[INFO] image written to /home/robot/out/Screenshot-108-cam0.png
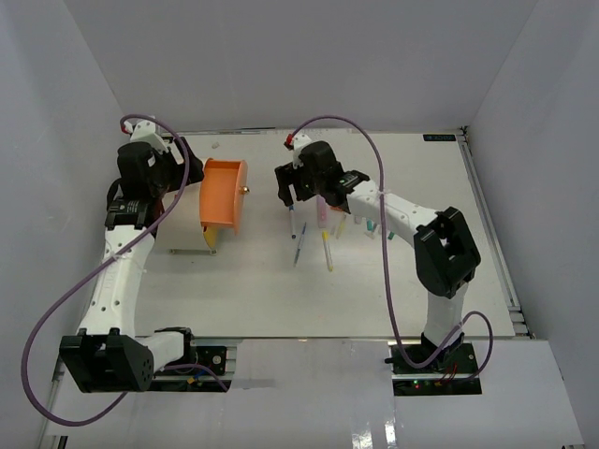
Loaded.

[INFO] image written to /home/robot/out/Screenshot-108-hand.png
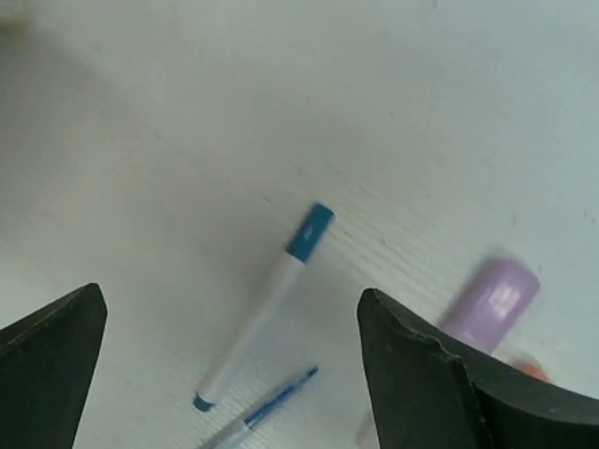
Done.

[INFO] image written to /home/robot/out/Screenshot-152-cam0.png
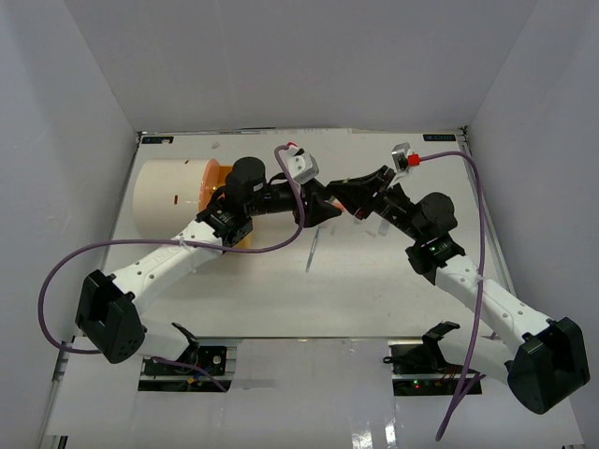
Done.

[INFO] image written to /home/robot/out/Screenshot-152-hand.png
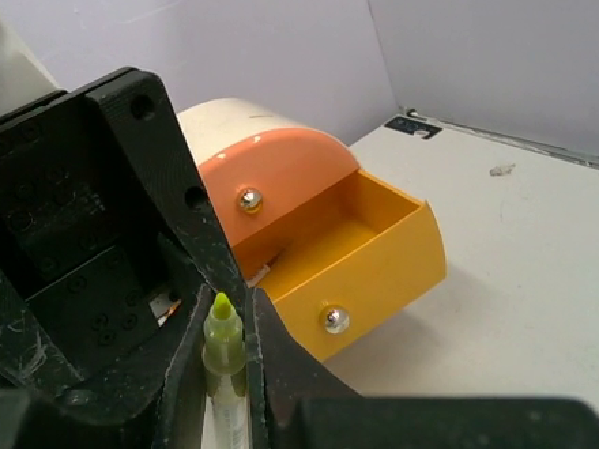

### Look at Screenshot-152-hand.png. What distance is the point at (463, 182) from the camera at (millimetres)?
726 mm

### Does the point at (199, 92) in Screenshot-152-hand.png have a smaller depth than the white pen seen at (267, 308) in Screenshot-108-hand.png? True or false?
false

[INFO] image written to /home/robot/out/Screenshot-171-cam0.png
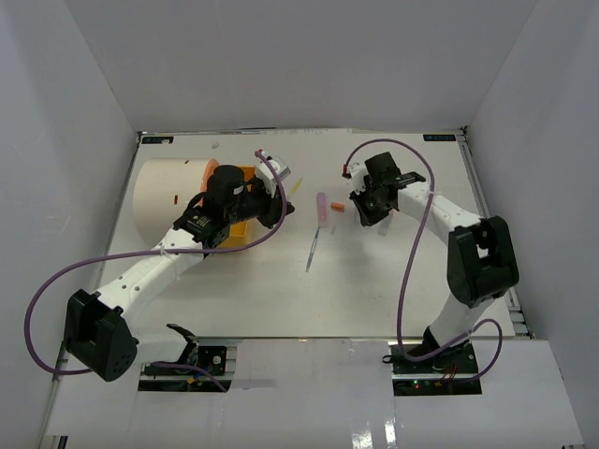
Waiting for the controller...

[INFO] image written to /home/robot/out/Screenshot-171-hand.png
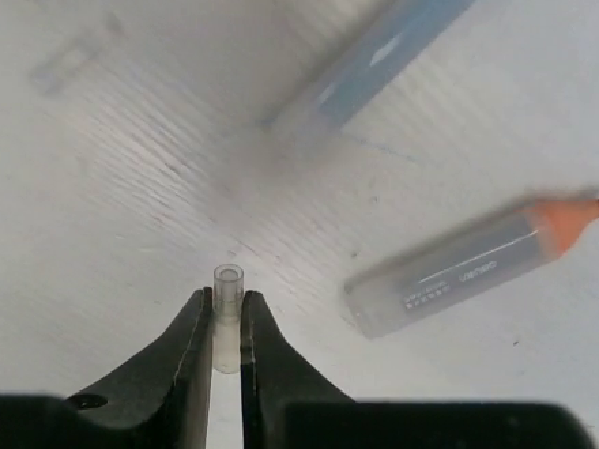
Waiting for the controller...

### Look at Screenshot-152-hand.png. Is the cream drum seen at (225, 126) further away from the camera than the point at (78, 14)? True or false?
false

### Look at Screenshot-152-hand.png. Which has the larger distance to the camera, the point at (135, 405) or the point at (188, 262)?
the point at (188, 262)

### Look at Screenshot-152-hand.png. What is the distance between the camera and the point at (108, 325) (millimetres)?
177 mm

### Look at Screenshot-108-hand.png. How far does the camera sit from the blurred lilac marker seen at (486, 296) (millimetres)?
261 mm

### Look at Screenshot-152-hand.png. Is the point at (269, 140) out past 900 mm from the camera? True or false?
false

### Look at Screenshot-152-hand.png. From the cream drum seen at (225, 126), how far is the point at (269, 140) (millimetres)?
63 mm

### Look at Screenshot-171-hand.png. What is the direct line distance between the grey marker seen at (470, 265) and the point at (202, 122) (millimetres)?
113 mm

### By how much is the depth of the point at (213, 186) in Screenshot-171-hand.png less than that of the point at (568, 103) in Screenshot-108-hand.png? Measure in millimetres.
82 mm

